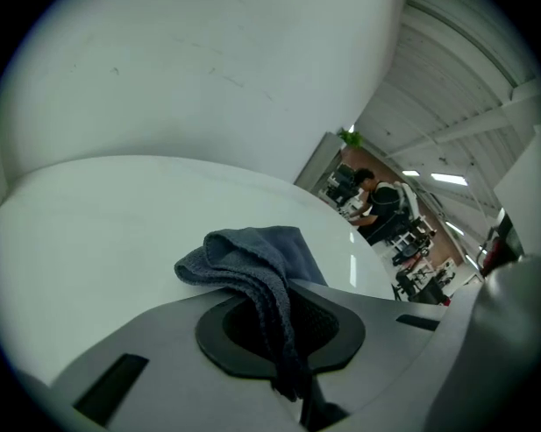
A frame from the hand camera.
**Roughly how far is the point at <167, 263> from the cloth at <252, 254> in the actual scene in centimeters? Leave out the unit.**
7.1

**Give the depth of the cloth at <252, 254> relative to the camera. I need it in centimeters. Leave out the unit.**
9.7

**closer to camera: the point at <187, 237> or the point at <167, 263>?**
point at <167, 263>

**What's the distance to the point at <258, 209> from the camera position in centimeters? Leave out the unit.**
20.8

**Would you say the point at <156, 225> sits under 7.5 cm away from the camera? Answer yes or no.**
no

